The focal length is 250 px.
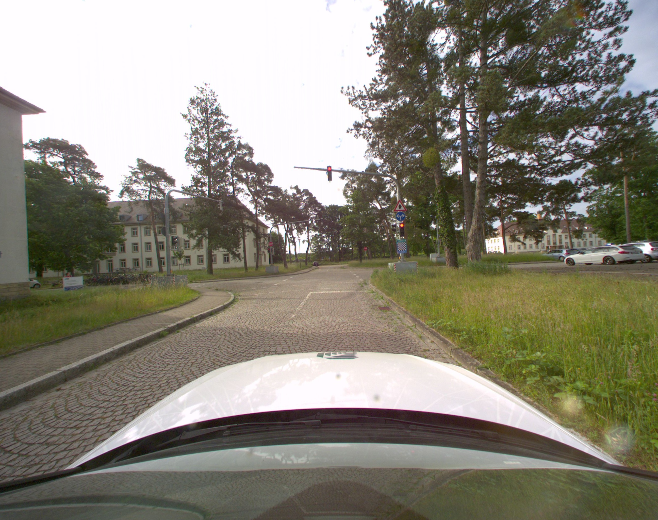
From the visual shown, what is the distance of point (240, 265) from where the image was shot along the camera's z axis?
182ft

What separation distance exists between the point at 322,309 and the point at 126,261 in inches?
2631

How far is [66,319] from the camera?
6.02 meters

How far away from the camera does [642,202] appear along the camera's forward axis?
176 feet

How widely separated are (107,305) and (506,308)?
10919mm

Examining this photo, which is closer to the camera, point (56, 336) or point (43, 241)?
point (56, 336)

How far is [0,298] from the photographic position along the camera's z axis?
14.0 metres

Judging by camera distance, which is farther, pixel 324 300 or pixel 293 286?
pixel 293 286

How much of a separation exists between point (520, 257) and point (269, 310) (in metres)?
33.9

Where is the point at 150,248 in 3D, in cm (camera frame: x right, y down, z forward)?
(-4124, -213, 5554)

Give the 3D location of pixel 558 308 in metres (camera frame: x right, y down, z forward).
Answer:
(3.20, 0.70, 3.50)

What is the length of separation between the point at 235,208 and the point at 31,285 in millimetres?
18600

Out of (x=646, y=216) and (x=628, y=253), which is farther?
(x=646, y=216)

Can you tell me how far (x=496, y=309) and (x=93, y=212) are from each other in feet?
121

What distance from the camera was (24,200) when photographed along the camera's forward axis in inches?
604

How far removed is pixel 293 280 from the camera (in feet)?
67.5

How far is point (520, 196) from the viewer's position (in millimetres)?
17751

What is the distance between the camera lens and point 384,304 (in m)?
8.52

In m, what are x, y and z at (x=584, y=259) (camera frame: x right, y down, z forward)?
(20.38, 0.04, 20.05)

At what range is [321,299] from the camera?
9445mm

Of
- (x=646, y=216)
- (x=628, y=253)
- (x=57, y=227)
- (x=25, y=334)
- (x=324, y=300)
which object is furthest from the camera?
(x=646, y=216)

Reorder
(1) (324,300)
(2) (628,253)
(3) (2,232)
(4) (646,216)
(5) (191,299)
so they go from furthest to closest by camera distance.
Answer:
(4) (646,216) → (2) (628,253) → (3) (2,232) → (5) (191,299) → (1) (324,300)

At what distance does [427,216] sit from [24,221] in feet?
143
